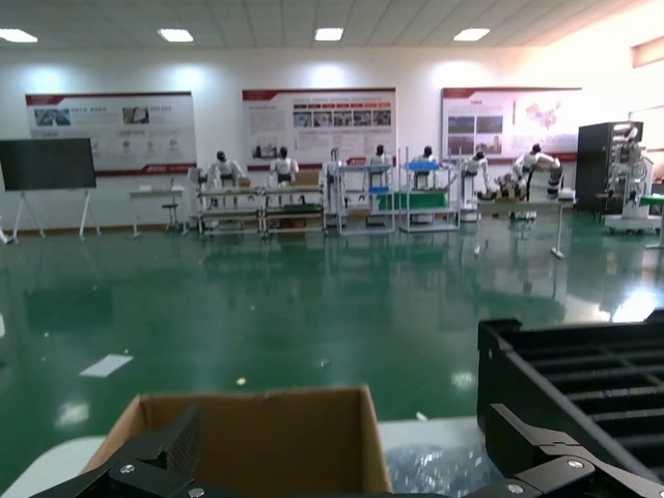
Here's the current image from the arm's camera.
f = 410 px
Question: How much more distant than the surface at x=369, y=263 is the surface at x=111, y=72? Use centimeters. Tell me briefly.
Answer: About 237 centimetres.

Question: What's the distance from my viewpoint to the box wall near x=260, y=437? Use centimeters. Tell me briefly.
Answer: Around 43 centimetres.

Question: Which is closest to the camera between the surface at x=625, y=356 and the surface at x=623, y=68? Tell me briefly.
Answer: The surface at x=625, y=356, by the look of it.

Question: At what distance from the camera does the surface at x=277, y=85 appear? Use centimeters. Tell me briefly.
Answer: Close to 751 centimetres.

